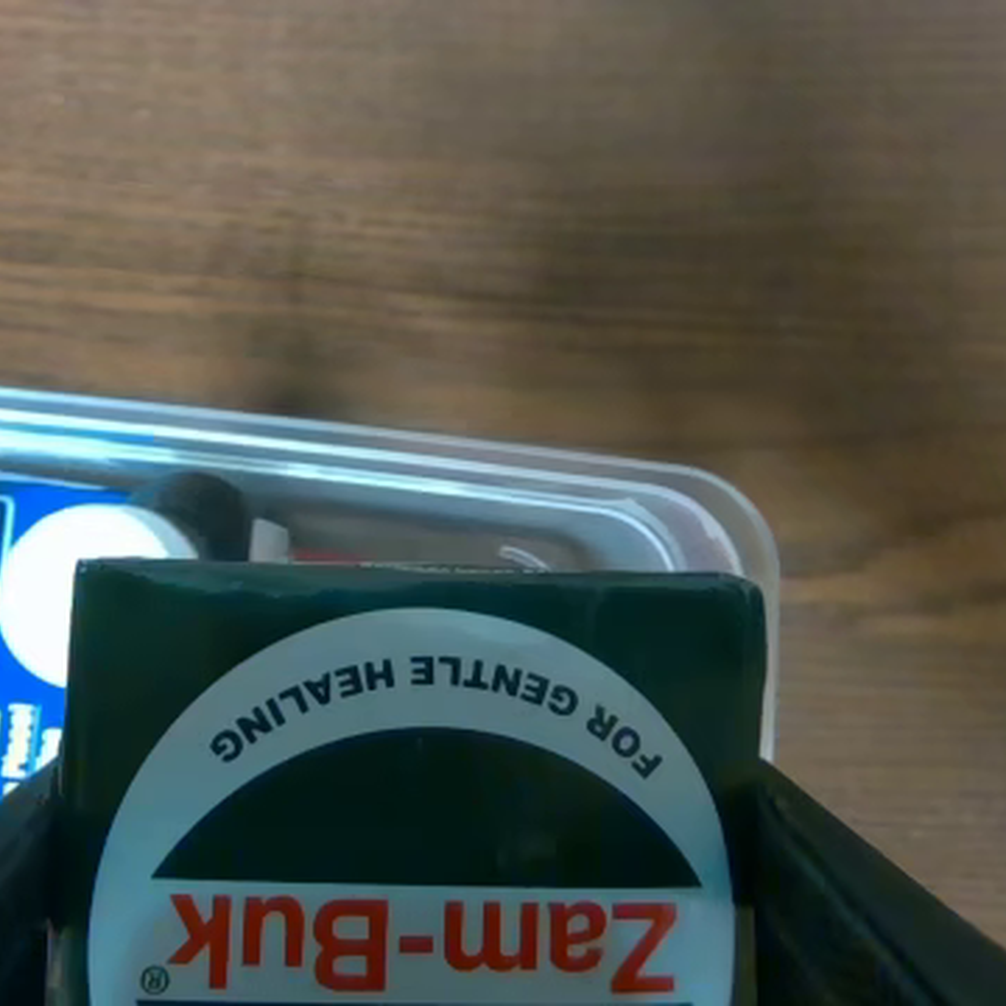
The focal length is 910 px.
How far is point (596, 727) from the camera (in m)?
0.076
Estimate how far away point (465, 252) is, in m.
0.266
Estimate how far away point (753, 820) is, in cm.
8.2
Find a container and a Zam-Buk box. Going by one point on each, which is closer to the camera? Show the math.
Container: at (381, 493), depth ≈ 25.8 cm
Zam-Buk box: at (401, 758), depth ≈ 7.5 cm
Comparison: 7.5 < 25.8
Closer: Zam-Buk box
